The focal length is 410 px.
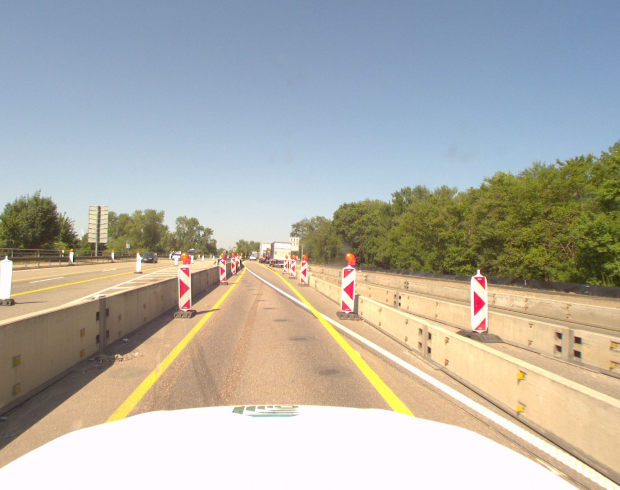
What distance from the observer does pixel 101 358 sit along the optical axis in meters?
5.39

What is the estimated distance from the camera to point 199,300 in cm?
1296

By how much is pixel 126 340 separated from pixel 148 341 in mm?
390

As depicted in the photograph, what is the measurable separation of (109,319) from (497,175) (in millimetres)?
34726

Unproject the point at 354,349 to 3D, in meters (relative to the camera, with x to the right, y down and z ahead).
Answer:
(0.64, 1.61, 6.48)

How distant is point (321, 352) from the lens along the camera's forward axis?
20.5 feet

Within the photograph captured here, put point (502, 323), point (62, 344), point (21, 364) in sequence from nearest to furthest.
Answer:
point (21, 364), point (62, 344), point (502, 323)

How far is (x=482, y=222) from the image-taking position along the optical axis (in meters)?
32.7

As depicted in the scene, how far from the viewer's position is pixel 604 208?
25.0 metres

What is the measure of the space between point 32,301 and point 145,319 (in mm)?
5852

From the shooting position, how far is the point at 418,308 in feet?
36.7

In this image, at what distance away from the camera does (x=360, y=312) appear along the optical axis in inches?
379

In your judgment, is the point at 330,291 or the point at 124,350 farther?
the point at 330,291

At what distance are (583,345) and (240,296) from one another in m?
10.0

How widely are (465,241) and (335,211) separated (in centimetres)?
3192

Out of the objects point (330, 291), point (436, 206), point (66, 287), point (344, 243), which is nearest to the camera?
point (330, 291)

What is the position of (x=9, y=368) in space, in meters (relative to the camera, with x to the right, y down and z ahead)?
(-2.93, 1.19, 3.59)

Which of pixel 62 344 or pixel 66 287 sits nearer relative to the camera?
pixel 62 344

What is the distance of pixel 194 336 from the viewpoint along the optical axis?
730cm

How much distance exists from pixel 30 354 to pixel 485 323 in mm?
7619

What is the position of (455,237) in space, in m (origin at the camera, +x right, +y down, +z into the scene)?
(11.99, -0.61, 36.29)

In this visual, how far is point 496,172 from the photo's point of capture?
36.9m

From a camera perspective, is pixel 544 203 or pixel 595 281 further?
pixel 544 203
